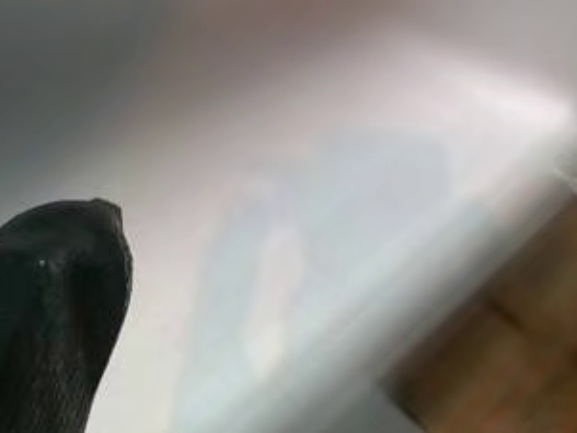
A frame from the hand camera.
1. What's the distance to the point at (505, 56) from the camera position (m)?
0.342 meters.
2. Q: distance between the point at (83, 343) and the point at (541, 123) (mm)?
About 272 millimeters apart.
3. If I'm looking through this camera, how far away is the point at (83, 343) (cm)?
I'd estimate 8.7 centimeters.
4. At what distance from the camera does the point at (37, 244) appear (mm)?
Approximately 81 millimeters.
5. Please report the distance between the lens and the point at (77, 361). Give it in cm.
Approximately 8.6 centimeters.
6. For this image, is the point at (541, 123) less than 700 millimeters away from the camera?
Yes
